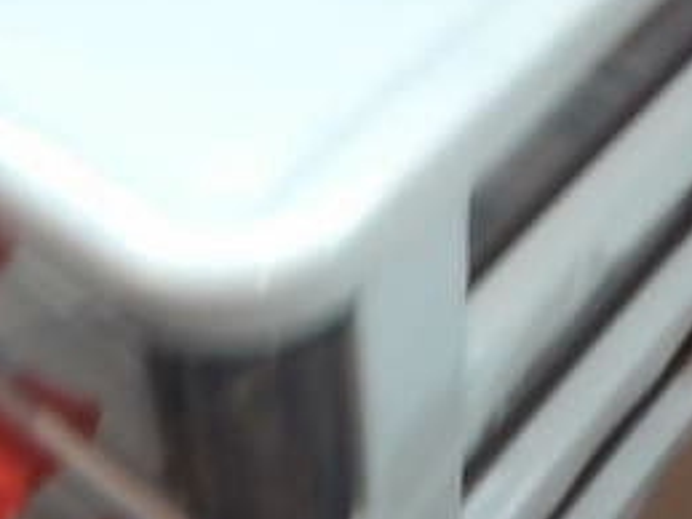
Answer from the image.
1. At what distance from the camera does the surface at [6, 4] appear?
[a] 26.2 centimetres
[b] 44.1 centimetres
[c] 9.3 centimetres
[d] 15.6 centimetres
d
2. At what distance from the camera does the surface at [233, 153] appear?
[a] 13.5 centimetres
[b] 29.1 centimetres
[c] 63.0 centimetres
a
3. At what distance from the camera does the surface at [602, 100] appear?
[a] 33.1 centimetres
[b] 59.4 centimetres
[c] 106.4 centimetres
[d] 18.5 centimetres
d
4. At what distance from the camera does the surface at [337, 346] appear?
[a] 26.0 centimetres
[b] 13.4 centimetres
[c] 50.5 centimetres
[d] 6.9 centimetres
b
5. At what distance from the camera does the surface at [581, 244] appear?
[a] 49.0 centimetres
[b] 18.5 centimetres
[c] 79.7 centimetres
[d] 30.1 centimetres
b
